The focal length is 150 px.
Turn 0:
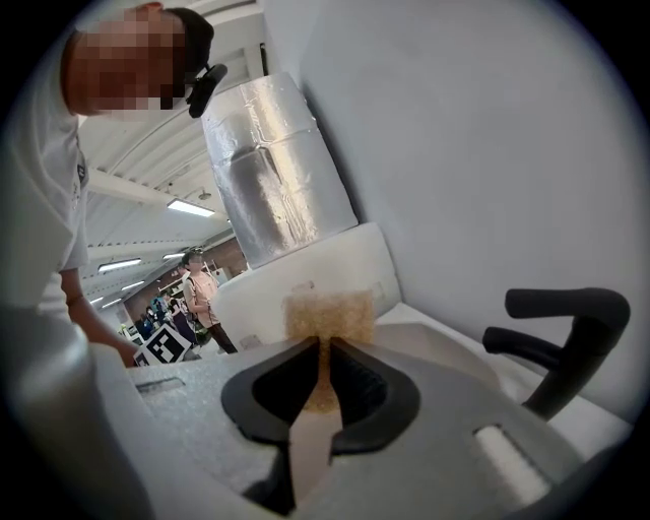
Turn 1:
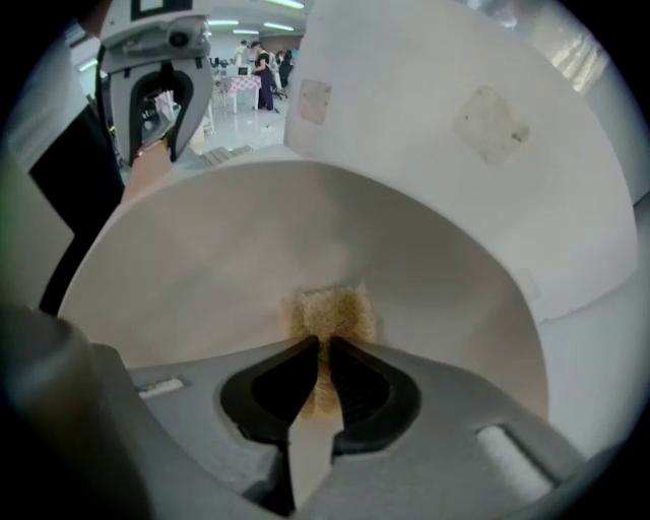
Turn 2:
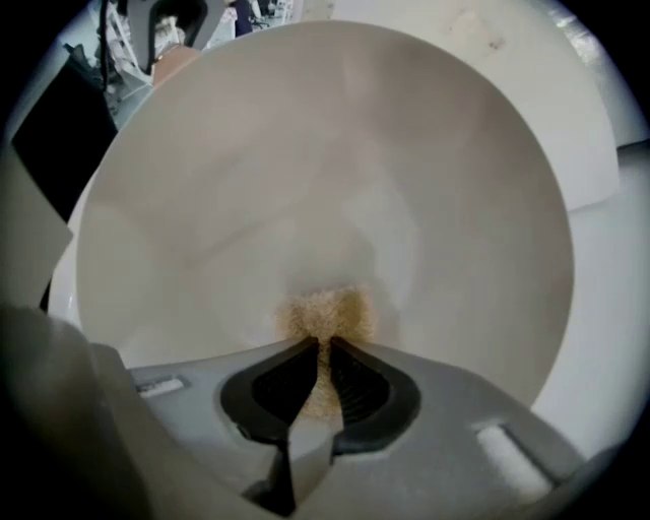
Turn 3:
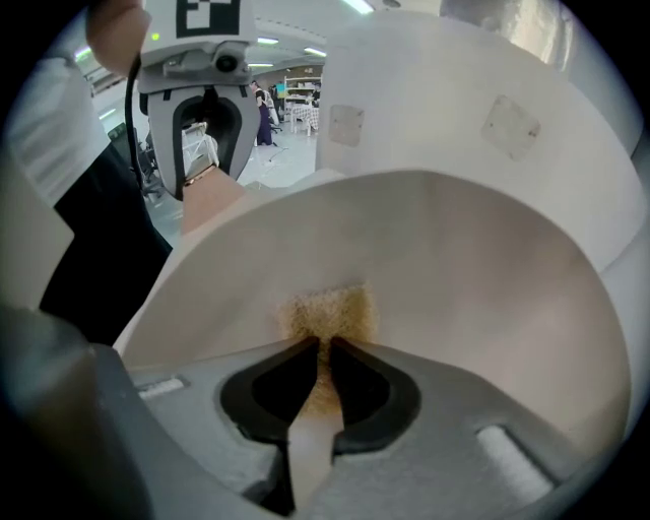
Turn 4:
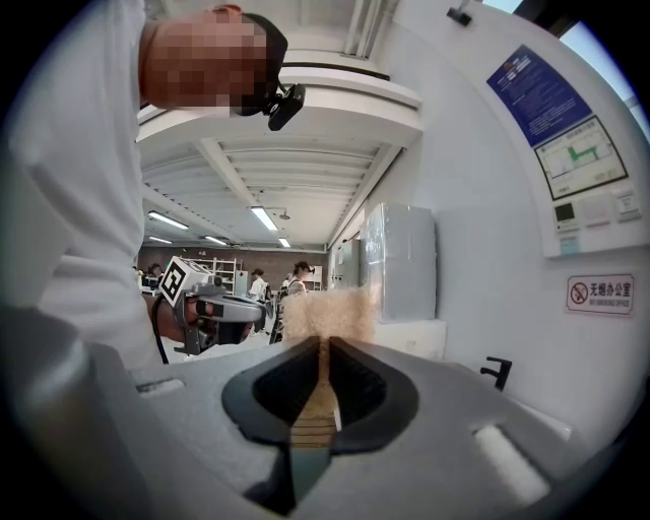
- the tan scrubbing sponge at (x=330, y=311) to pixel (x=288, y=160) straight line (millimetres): 2154
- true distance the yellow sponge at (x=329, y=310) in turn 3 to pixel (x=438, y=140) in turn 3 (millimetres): 224
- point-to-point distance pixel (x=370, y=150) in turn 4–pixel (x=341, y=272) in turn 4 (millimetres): 1441
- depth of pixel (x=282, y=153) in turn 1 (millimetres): 158
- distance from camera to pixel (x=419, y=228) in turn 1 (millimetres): 159
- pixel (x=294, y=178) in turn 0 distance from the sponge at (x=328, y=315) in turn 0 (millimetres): 423
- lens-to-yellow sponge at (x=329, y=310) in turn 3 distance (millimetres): 119
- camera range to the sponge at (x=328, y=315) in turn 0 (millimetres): 116
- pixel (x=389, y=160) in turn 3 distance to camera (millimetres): 186
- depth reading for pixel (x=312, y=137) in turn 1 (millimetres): 199
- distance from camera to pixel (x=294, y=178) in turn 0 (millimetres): 417
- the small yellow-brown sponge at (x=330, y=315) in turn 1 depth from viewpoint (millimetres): 116
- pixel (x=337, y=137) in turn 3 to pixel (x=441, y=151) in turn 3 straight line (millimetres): 152
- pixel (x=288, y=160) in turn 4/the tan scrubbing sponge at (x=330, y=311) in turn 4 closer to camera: tan scrubbing sponge at (x=330, y=311) in turn 4
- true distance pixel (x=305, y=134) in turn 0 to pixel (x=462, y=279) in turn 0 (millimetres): 561
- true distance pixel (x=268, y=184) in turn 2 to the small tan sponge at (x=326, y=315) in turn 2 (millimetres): 125
